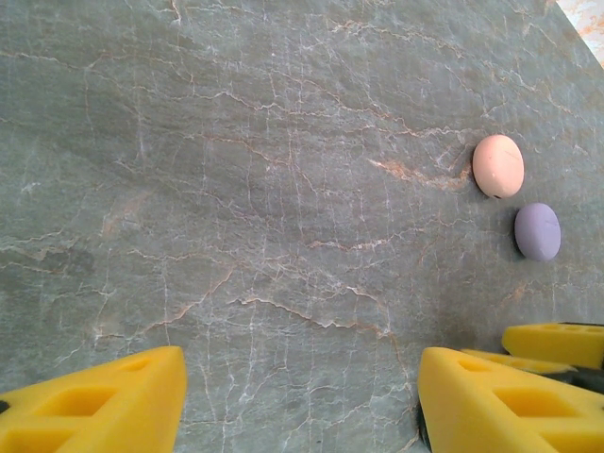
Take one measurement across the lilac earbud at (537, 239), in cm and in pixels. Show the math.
Actual size ~ 4.8 cm
Opposite edges: (537, 203), (537, 260)
Size in the image = 260 - 203 = 57 px
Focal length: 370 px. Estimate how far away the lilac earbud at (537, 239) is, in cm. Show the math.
Distance from the camera = focal length * actual size / size in the image = 370 * 4.8 / 57 = 31.2 cm
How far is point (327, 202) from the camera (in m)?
0.206
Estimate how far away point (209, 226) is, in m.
0.168
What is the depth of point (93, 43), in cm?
15.0
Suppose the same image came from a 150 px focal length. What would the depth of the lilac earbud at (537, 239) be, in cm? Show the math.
Distance from the camera = focal length * actual size / size in the image = 150 * 4.8 / 57 = 12.6 cm
